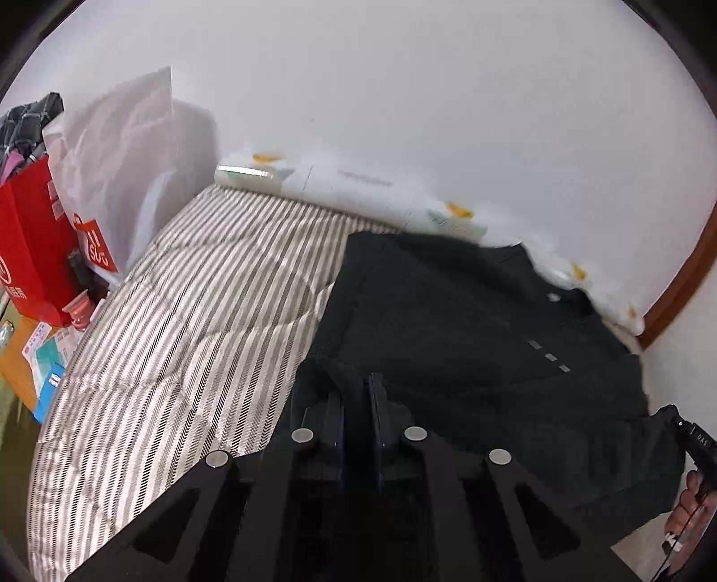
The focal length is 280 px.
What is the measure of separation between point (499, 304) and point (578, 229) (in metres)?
0.246

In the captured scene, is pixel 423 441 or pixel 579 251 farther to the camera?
pixel 579 251

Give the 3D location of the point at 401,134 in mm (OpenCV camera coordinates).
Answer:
(54, -203, 273)

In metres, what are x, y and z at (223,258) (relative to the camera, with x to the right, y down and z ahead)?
(-0.115, -0.045, 0.223)

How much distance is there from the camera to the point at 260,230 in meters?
0.262

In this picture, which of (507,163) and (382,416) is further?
(507,163)

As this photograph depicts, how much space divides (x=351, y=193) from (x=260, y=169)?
4.42 inches

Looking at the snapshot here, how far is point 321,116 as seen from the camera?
0.267 meters

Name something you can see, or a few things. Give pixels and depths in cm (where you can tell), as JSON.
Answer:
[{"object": "striped quilt", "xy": [188, 322], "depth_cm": 17.5}, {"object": "red paper bag", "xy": [31, 250]}]

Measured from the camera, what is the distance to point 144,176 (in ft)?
0.771

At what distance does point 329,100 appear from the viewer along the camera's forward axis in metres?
0.252

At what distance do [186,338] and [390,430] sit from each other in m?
0.159

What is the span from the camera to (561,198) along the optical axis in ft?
0.910

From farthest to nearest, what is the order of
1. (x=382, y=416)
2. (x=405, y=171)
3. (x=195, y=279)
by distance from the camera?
1. (x=405, y=171)
2. (x=195, y=279)
3. (x=382, y=416)

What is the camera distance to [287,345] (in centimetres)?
18.6

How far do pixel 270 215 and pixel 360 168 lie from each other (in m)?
0.125

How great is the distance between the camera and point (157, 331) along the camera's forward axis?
0.530 ft

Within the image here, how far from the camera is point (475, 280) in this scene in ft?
0.742
